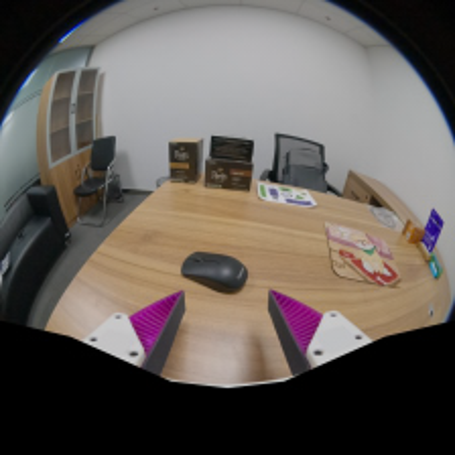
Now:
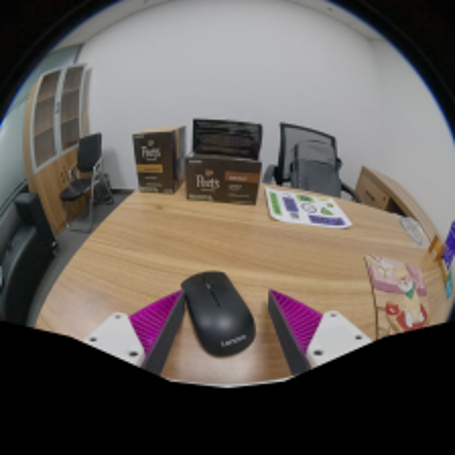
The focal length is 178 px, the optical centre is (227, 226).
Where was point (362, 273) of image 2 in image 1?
[320, 230]
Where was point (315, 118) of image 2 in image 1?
[308, 128]
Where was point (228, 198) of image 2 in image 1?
[232, 186]
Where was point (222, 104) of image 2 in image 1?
[226, 116]
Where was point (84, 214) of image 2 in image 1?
[95, 210]
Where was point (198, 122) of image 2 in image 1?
[214, 138]
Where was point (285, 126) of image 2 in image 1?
[279, 136]
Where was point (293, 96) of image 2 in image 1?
[288, 108]
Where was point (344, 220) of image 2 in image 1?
[311, 202]
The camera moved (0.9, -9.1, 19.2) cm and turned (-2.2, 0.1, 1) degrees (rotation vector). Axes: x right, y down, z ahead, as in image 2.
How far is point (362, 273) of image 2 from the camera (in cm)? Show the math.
Same point in image 1: (320, 230)
Lens distortion: too large to triangulate
Depth: about 23.5 cm
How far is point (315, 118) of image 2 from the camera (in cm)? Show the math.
Same point in image 1: (308, 128)
Lens distortion: too large to triangulate
Depth: about 115.4 cm
